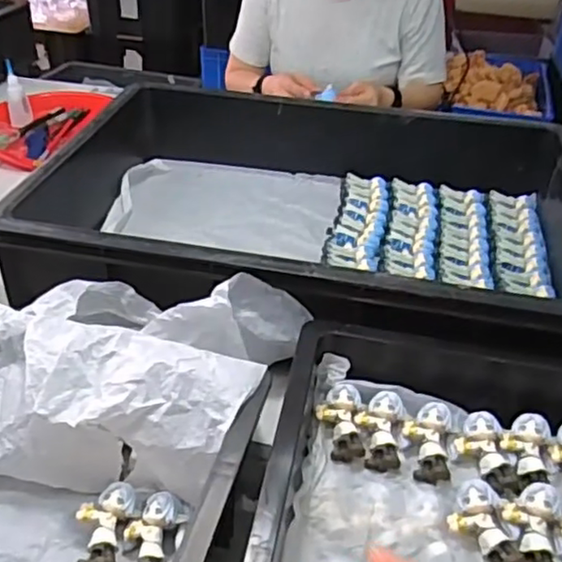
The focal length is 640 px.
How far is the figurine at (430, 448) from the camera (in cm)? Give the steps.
Edge pixels: (430, 402), (427, 483)
Real size ~ 6.3 cm
Apparent size = sqrt((430 - 427)**2 + (483 - 402)**2) = 81 px
Distance = focal length * real size / apparent size = 640 * 6.3 / 81 = 49.8 cm
